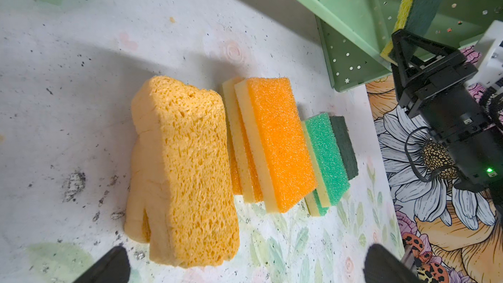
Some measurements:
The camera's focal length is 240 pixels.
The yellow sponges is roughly 75 millimeters across.
